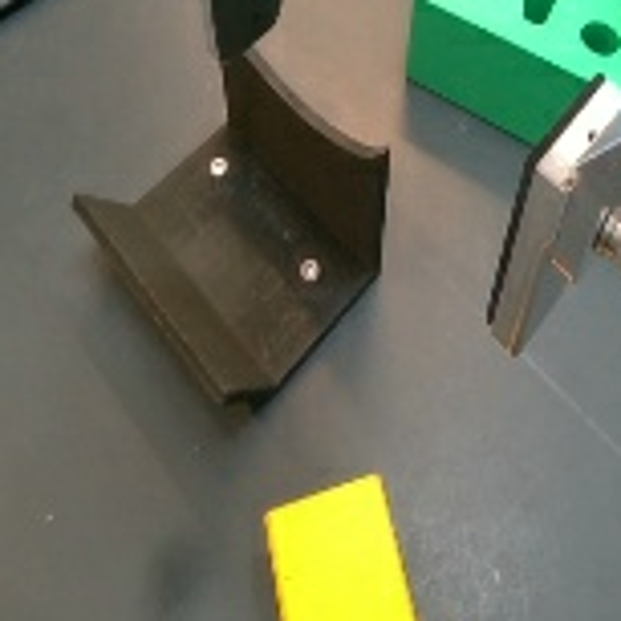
In this image, the depth of the point at (x=172, y=217) is roughly 35.5 centimetres.
In this image, the depth of the point at (x=87, y=111) is roughly 39.9 centimetres.
From the lens, the point at (x=440, y=424) is about 30.8 centimetres away.
